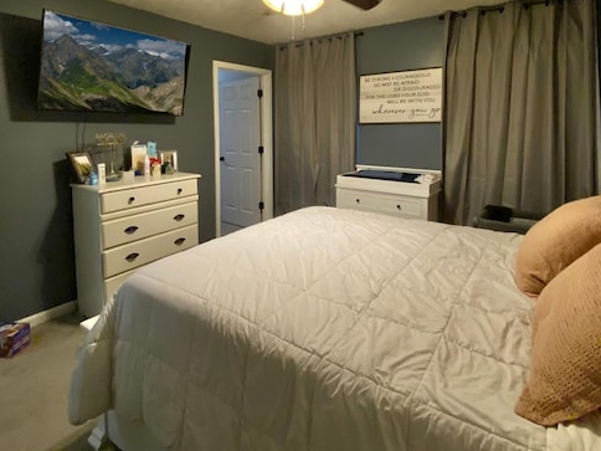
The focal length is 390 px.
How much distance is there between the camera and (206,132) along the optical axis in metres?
4.01

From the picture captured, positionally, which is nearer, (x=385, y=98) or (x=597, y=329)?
(x=597, y=329)

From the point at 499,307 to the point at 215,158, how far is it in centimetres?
337

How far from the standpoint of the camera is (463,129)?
3.40 meters

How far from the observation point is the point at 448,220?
3648 mm

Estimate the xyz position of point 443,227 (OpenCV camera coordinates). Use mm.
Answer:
(858, 10, 2347)

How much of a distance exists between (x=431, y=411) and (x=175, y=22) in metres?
3.77

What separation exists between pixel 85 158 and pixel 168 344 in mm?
2168

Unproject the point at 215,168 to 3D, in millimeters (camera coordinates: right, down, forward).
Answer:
(-899, -613, 4153)

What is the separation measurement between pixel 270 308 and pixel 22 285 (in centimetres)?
239

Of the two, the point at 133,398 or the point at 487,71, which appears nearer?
the point at 133,398

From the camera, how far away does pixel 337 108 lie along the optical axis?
4.11 metres

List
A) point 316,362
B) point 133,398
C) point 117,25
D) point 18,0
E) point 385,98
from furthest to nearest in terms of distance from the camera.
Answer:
point 385,98, point 117,25, point 18,0, point 133,398, point 316,362

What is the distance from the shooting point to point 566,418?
0.82 m

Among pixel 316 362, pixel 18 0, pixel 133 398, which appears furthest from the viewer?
pixel 18 0

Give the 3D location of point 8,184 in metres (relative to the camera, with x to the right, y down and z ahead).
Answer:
(-1.97, -0.28, 2.68)

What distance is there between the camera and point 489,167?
3.34 m

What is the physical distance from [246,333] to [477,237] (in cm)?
148

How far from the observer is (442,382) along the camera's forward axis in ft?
3.20

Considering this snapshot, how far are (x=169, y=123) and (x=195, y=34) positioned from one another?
0.92 m

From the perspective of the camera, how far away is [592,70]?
277 centimetres

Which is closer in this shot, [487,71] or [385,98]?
[487,71]

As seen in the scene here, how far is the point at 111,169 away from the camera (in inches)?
126
